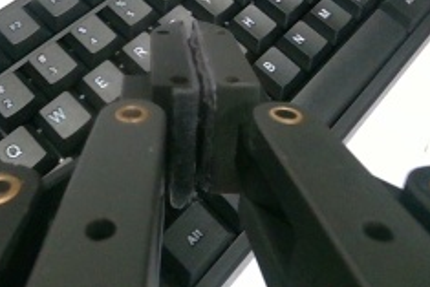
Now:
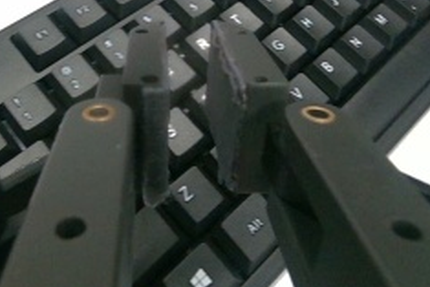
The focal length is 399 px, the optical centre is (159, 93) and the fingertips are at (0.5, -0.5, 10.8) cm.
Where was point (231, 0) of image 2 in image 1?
[170, 5]
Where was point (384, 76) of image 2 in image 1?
[328, 72]
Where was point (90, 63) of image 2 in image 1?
[25, 80]
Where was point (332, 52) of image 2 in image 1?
[274, 50]
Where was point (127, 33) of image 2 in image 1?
[63, 47]
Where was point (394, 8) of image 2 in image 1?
[337, 1]
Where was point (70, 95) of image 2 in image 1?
[3, 116]
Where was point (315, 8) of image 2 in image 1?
[257, 6]
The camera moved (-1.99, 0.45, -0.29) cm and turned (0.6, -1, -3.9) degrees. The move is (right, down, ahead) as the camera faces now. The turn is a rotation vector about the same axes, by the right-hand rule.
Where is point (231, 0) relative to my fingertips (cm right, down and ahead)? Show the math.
In image 1: (170, 5)
Lens distortion: small
Corrected for the turn = (170, 5) rotated by (-0.6, 1, 3.9) degrees = (183, 10)
Shift in x = 183 - 231 = -48 px
Pixels from centre = 183 - 159 = 24 px
Depth = (focal length * move right - pixels from centre * move ahead) / shift = (399 * (-1.99) - 24 * (-0.29)) / (-48) = (-794.01 - (-6.96)) / (-48) = -787.05 / (-48) = 16.4 cm
Right of the camera = (x - centre x) * depth / focal length = (231 - 159) * 16.4 / 399 = 3.0 cm
Down from the camera = (y - centre y) * depth / focal length = (0 - 93) * 16.4 / 399 = -3.8 cm
From the fingertips = (right, down, depth) - fingertips = (3.0, -3.8, 16.4) - (0.5, -0.5, 10.8) = (2.5, -3.3, 5.6) cm
Would the fingertips close on that exact spot? no
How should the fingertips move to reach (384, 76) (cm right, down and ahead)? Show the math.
In image 1: (328, 72)
Lens distortion: small
Corrected for the turn = (328, 72) rotated by (-0.6, 1, 3.9) degrees = (337, 88)
Shift in x = 337 - 384 = -47 px
Pixels from centre = 337 - 159 = 178 px
Depth = (focal length * move right - pixels from centre * move ahead) / shift = (399 * (-1.99) - 178 * (-0.29)) / (-47) = (-794.01 - (-51.62)) / (-47) = -742.39 / (-47) = 15.8 cm
Right of the camera = (x - centre x) * depth / focal length = (384 - 159) * 15.8 / 399 = 8.9 cm
Down from the camera = (y - centre y) * depth / focal length = (76 - 93) * 15.8 / 399 = -0.7 cm
From the fingertips = (right, down, depth) - fingertips = (8.9, -0.7, 15.8) - (0.5, -0.5, 10.8) = (8.4, -0.2, 5.0) cm
Would the fingertips close on that exact spot? no
